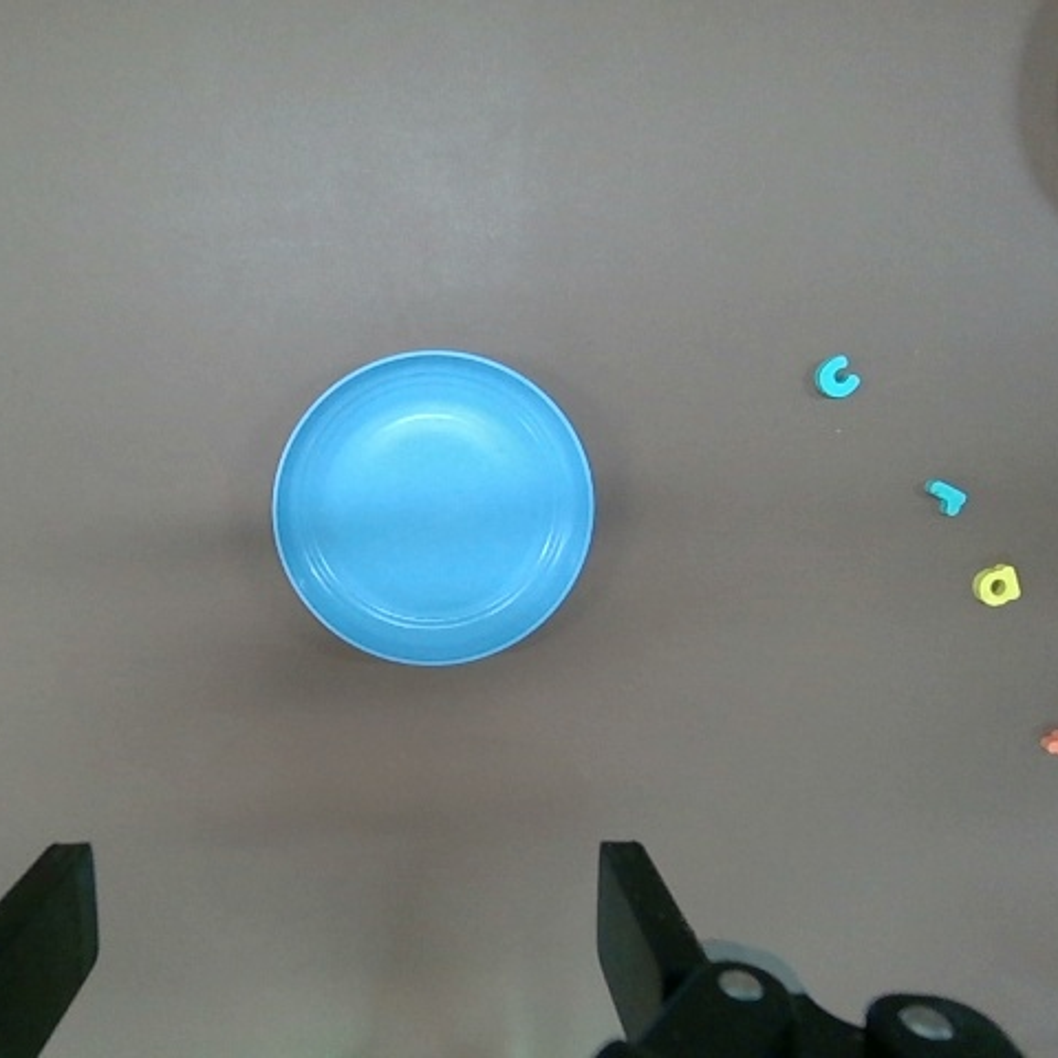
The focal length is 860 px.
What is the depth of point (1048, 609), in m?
0.568
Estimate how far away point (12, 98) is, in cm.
49.4
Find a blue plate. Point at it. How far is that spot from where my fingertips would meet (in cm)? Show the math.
Where the fingertips would meet: pixel (350, 861), depth ≈ 16.4 cm
Blue plate: pixel (433, 483), depth ≈ 54.2 cm
Forward = object depth - fingertip depth = 54.2 - 16.4 = 37.8 cm
Right of the fingertips ≈ 2.9 cm
Down from the fingertips ≈ -9.7 cm
Distance = √(forward² + right² + down²) = √(37.8² + 2.9² + (-9.7)²) = 39.1 cm
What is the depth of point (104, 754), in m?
0.588
